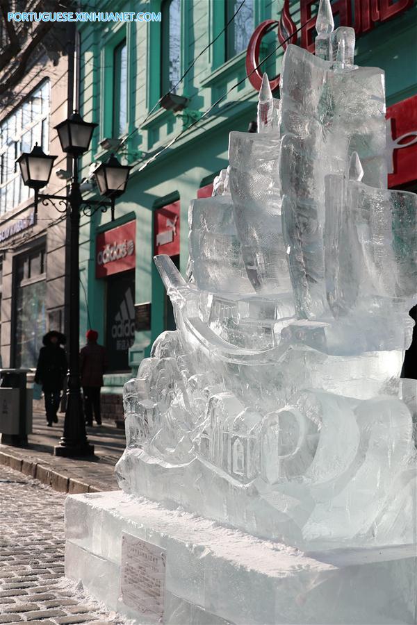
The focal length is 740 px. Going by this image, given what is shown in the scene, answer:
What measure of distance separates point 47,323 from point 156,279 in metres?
4.78

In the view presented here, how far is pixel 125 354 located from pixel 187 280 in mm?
10847

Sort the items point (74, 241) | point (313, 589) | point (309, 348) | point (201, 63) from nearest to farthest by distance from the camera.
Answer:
point (313, 589) < point (309, 348) < point (74, 241) < point (201, 63)

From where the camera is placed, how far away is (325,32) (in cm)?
278

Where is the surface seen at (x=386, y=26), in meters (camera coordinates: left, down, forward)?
(-1.99, -3.20, 8.25)

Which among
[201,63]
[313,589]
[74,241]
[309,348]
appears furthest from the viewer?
[201,63]

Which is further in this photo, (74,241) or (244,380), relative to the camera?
(74,241)

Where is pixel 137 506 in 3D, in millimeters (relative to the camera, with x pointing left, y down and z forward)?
(306, 844, 3199)

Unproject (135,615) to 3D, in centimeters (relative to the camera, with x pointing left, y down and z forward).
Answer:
(28, 119, 288)

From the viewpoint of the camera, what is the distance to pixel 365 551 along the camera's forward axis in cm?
228

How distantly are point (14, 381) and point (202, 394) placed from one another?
7.93 m

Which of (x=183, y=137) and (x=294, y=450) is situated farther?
(x=183, y=137)

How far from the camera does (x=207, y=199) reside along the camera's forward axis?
3.14 metres

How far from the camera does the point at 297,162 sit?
99.1 inches

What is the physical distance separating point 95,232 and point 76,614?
12.7 m

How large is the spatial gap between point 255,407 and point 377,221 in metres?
0.83

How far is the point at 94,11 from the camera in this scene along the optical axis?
15219 mm

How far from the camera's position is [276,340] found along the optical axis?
112 inches

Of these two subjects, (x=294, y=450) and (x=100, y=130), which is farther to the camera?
(x=100, y=130)

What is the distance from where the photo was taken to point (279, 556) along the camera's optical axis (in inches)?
89.6

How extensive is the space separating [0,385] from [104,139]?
5429mm

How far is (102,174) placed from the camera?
925 centimetres

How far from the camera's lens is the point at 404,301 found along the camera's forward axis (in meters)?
2.51
